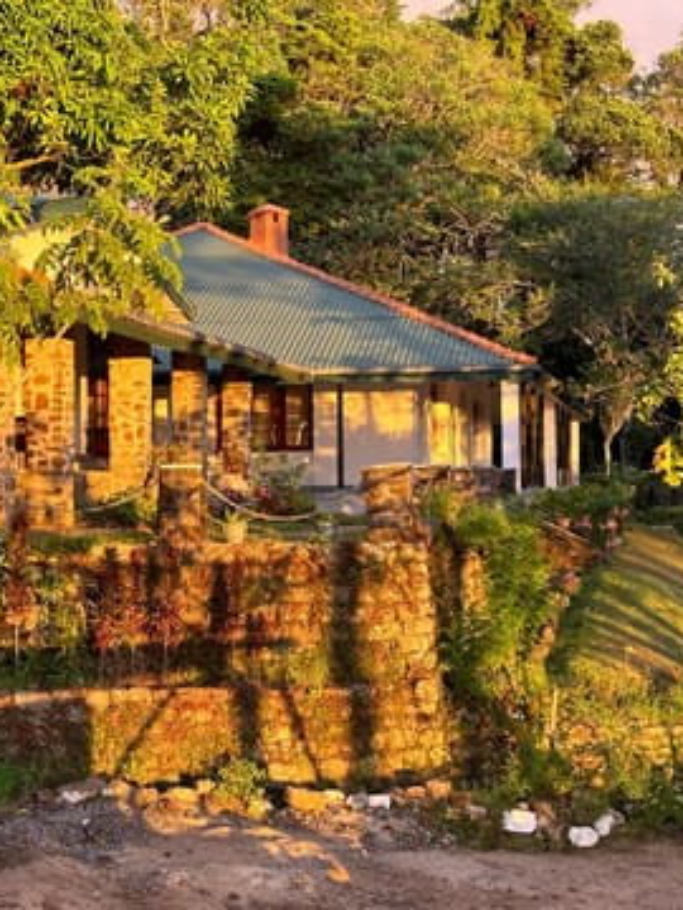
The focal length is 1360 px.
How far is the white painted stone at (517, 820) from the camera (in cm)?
1211.7
